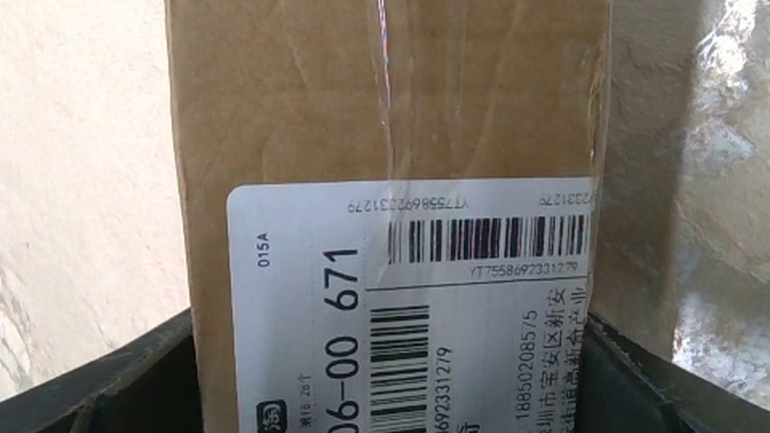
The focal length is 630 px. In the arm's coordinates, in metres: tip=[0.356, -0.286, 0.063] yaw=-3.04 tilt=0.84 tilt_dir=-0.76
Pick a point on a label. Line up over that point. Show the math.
Label: pixel (411, 310)
Where the gripper would land: (496, 264)
Error right in the picture ≈ 0.024 m (as if seen from straight overhead; perspective puts the point's pixel left of the landing spot)
Error up in the picture ≈ 0.016 m (as if seen from straight overhead; perspective puts the point's pixel below the landing spot)
Picture right, in the arm's axes = (cos(yaw), sin(yaw)) = (cos(-3.04), sin(-3.04)) = (-0.995, -0.101)
Picture up, in the arm's axes = (-sin(yaw), cos(yaw)) = (0.101, -0.995)
Move = error right * picture right + error up * picture up = 0.024 * (-0.995, -0.101) + 0.016 * (0.101, -0.995) = (-0.022, -0.018) m
New position = tip + move = (0.356, -0.286) + (-0.022, -0.018) = (0.334, -0.304) m
Distance to move = sqrt((-0.022)^2 + (-0.018)^2) = 0.028 m
Already lined up (within 0.02 m)? 0.028 >= 0.02, so no
